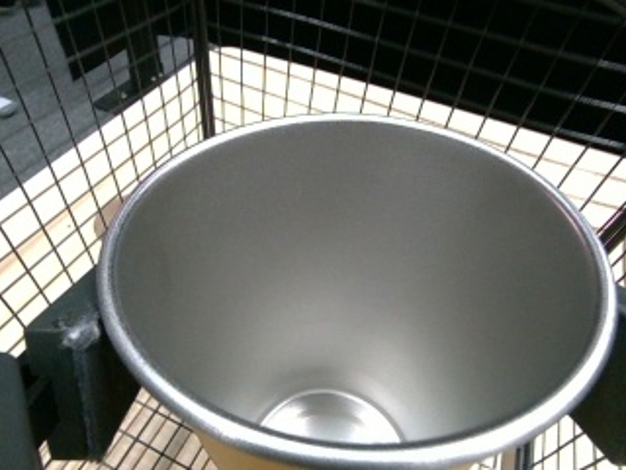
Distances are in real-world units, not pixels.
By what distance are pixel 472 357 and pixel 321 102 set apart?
0.33 metres

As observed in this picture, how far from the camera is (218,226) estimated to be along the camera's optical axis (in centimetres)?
9.8

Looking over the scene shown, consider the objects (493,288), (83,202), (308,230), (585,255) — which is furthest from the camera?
(83,202)

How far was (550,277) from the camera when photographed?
78mm

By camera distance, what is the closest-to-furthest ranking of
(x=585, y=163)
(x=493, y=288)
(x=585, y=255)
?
(x=585, y=255) → (x=493, y=288) → (x=585, y=163)

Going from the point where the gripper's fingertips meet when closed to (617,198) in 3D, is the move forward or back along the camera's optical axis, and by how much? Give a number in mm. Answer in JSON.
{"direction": "forward", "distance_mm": 222}

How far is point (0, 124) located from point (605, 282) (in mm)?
1708

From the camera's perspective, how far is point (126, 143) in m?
0.33

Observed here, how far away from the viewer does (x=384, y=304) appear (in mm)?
124

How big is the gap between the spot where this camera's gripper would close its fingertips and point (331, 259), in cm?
0.8

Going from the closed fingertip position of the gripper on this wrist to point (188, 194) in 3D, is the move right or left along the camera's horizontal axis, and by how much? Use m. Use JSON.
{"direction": "left", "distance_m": 0.031}

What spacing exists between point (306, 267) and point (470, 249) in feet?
0.15

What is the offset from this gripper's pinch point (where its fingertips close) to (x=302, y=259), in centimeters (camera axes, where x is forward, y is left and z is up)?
(0.6, 0.8, 0.1)

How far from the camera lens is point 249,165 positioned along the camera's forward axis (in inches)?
3.81

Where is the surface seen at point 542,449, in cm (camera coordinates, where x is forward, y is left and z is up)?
(19.4, -10.3, -9.6)

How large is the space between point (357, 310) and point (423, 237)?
36mm

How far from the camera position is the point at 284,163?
10.0cm

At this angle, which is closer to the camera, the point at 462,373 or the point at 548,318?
the point at 548,318

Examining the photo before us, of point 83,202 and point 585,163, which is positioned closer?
point 83,202

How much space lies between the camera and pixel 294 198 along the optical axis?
0.350ft

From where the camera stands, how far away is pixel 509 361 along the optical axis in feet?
0.28

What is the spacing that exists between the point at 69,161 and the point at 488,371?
1.038 feet

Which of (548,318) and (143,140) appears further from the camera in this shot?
(143,140)

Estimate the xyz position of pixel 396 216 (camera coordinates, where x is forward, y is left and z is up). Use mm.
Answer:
(107, -21, 5)

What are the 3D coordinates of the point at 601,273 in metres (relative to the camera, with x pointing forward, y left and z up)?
(0.068, -0.045, -0.006)

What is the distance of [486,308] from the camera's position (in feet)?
0.31
